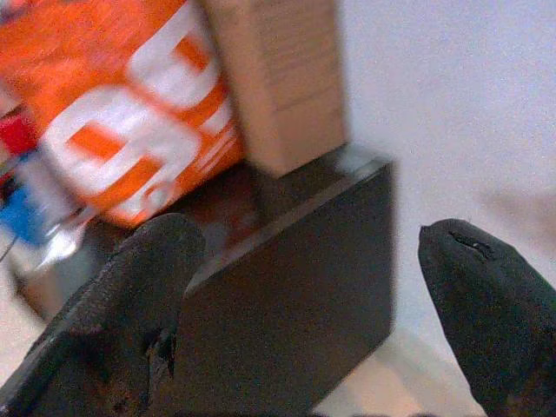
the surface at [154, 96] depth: 0.525 m
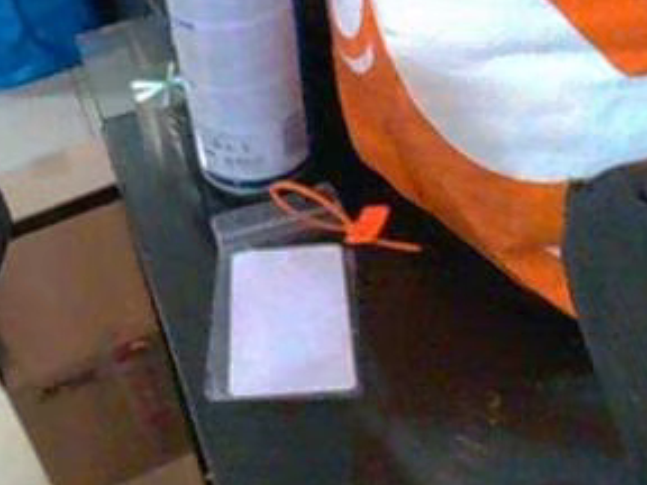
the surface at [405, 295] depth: 0.399 m
